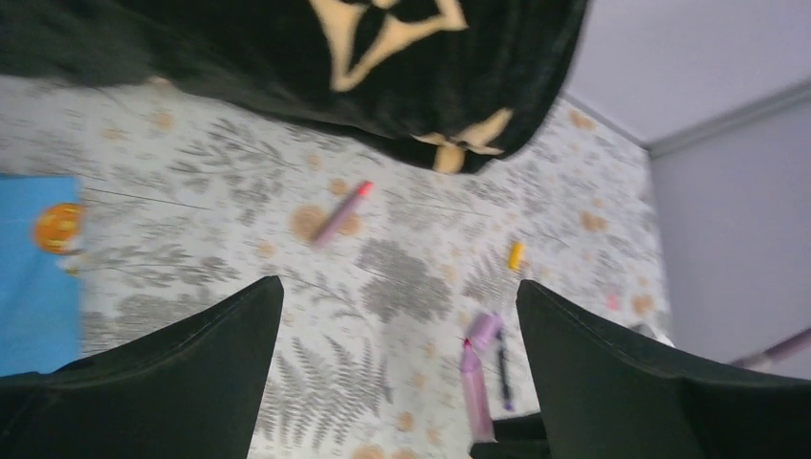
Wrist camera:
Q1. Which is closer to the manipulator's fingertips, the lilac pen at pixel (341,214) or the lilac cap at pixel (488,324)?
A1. lilac pen

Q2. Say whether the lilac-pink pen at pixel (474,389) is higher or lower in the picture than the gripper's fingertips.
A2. lower

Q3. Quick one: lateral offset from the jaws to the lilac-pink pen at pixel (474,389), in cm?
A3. right 5.8

